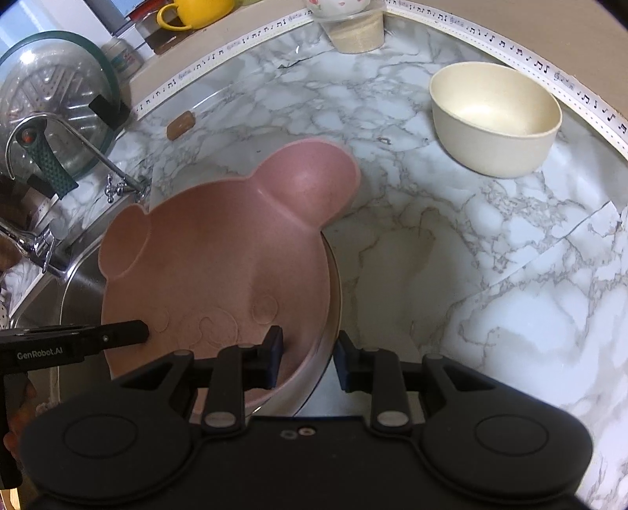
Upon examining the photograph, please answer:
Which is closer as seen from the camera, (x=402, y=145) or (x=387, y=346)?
(x=387, y=346)

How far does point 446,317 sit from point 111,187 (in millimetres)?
460

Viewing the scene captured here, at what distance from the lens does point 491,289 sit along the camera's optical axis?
16.5cm

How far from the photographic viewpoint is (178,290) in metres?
0.196

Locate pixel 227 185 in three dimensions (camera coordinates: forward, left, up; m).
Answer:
(0.183, 0.053, 0.055)

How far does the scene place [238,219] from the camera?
18.4 centimetres

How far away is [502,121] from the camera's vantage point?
0.206 metres

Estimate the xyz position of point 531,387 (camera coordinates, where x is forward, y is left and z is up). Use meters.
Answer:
(0.129, -0.136, -0.073)

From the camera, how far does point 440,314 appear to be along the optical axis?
0.560 feet

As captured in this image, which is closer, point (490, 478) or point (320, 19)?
point (490, 478)

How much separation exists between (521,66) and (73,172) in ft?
2.225

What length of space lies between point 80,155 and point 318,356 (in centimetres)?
54.6

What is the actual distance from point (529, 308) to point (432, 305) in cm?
6.9

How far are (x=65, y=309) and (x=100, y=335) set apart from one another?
0.365 m

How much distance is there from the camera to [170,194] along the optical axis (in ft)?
1.096

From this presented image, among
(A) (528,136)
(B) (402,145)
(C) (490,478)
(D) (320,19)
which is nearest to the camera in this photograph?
(C) (490,478)

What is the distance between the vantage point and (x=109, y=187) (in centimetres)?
36.0

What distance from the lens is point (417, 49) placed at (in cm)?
30.5

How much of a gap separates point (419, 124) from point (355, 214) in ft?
0.398

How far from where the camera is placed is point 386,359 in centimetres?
8.9

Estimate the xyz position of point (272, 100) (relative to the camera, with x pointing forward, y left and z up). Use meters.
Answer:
(0.350, 0.049, 0.228)

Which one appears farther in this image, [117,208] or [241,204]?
[117,208]

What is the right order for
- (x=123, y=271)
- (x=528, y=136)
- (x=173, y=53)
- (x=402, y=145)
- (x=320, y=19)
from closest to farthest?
(x=528, y=136)
(x=123, y=271)
(x=402, y=145)
(x=320, y=19)
(x=173, y=53)
